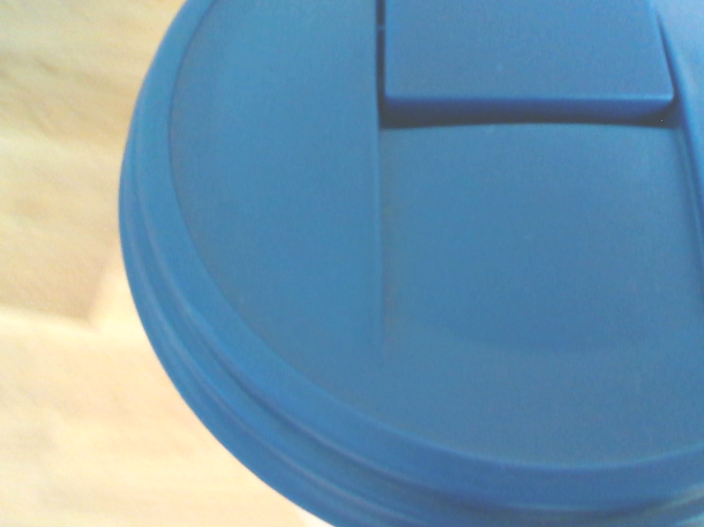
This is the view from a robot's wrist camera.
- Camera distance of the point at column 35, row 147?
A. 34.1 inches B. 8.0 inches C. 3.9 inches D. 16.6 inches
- D
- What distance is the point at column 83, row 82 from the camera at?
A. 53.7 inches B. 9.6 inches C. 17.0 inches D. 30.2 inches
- C
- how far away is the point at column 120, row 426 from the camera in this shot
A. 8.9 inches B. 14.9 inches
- B
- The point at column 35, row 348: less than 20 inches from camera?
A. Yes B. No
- A
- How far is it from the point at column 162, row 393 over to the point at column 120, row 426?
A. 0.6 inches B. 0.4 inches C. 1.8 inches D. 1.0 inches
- D
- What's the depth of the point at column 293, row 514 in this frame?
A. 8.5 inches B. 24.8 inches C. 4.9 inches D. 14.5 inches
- D
